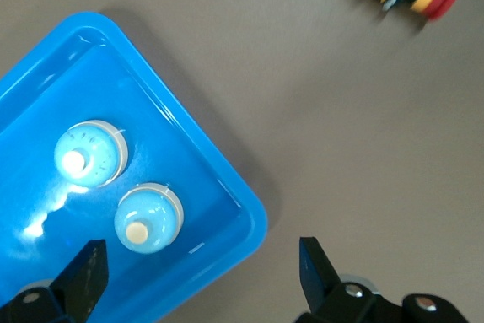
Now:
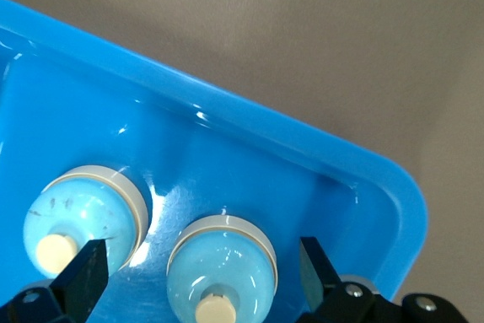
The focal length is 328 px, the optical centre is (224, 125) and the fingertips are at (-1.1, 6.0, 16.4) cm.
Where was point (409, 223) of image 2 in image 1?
[253, 237]
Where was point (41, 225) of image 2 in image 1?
[71, 144]
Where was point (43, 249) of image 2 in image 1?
[67, 158]
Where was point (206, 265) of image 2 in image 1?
[143, 207]
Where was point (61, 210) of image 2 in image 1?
[85, 141]
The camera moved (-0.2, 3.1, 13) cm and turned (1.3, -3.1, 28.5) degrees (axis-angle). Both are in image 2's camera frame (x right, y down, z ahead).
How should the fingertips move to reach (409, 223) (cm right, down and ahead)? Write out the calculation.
Same point in image 1: (253, 237)
Lens distortion: small
Without the rotation = (253, 237) rotated by (-1.3, 3.1, -28.5) degrees = (323, 214)
Disparity in x = 323 - 409 = -86 px
Pixels from centre = 323 - 224 = 99 px
Depth = (focal length * move right - pixels from centre * move ahead) / disparity = (328 * (-0.2) - 99 * 13) / (-86) = (-65.6 - 1287) / (-86) = -1352.6 / (-86) = 15.7 cm
Right of the camera = (x - centre x) * depth / focal length = (409 - 224) * 15.7 / 328 = 8.9 cm
Down from the camera = (y - centre y) * depth / focal length = (223 - 125) * 15.7 / 328 = 4.7 cm
From the fingertips = (right, down, depth) - fingertips = (8.9, 4.7, 15.7) - (-1.1, 6.0, 16.4) = (10.0, -1.3, -0.7) cm
Is that point where the fingertips would close? no
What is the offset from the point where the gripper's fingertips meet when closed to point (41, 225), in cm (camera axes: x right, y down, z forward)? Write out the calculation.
Same point in image 1: (71, 144)
Lens distortion: small
Without the rotation = (71, 144) rotated by (-1.3, 3.1, -28.5) degrees = (120, 216)
Disparity in x = 120 - 41 = 79 px
Pixels from centre = 120 - 224 = -104 px
Depth = (focal length * move right - pixels from centre * move ahead) / disparity = (328 * (-0.2) - (-104) * 13) / 79 = (-65.6 - (-1352)) / 79 = 1286.4 / 79 = 16.3 cm
Right of the camera = (x - centre x) * depth / focal length = (41 - 224) * 16.3 / 328 = -9.1 cm
Down from the camera = (y - centre y) * depth / focal length = (225 - 125) * 16.3 / 328 = 5.0 cm
From the fingertips = (right, down, depth) - fingertips = (-9.1, 5.0, 16.3) - (-1.1, 6.0, 16.4) = (-8.0, -1.0, -0.1) cm
Is that point where the fingertips would close? no
